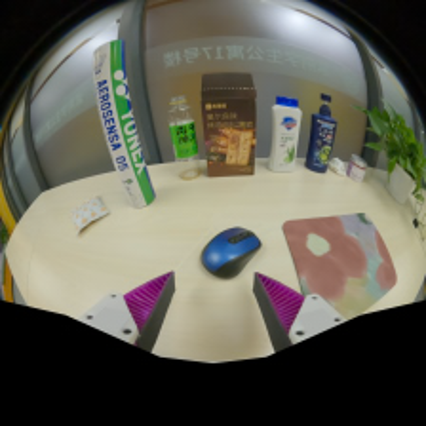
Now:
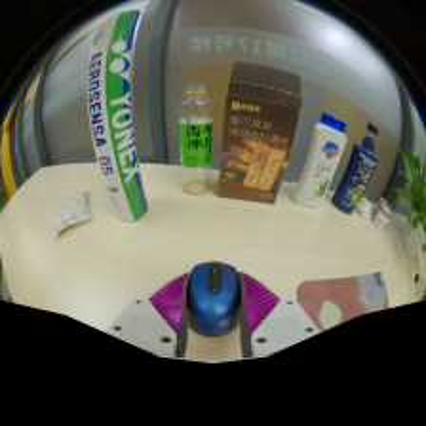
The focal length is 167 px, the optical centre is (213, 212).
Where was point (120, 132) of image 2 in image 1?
[130, 137]
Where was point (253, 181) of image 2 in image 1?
[233, 159]
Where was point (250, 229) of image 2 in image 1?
[237, 193]
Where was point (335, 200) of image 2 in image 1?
[308, 164]
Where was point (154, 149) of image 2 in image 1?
[150, 152]
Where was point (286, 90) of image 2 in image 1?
[242, 87]
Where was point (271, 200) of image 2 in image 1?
[250, 172]
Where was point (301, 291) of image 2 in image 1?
[286, 228]
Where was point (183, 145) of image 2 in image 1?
[175, 142]
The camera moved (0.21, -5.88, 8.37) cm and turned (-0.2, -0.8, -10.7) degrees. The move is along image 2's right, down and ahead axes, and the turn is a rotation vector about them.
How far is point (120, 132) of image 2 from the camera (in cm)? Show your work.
In image 1: (130, 137)
Lens distortion: too large to triangulate
Depth by eye ≈ 17.6 cm
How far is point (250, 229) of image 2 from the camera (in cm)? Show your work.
In image 1: (237, 193)
Lens distortion: small
With the camera's turn undone = (237, 193) rotated by (0.2, 0.8, 10.7) degrees = (243, 197)
Shift in y = 197 − 229 = -32 px
Pixels from centre = 197 − 212 = -15 px
Depth = (focal length × move down − pixels from centre × move ahead) / shift = (167 × (-5.88) − (-15) × 8.37) / (-32) = (-981.96 − (-125.55)) / (-32) = -856.41 / (-32) = 26.8 cm
